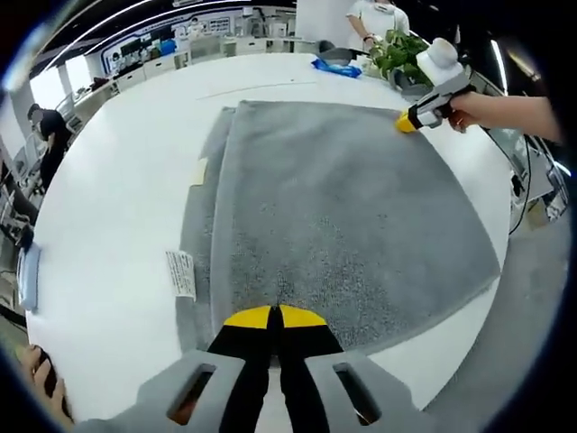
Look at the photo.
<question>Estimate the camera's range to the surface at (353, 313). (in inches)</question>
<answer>I'd estimate 4.4 in.</answer>
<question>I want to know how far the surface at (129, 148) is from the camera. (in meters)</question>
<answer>Estimated at 0.226 m.</answer>
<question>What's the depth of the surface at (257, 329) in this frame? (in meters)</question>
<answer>Around 0.080 m.</answer>
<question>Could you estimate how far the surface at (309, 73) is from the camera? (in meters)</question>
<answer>Its depth is about 0.453 m.</answer>
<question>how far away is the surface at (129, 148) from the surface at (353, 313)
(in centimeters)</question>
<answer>It's about 37.0 cm.</answer>
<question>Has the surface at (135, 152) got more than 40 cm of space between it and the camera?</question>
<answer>No.</answer>
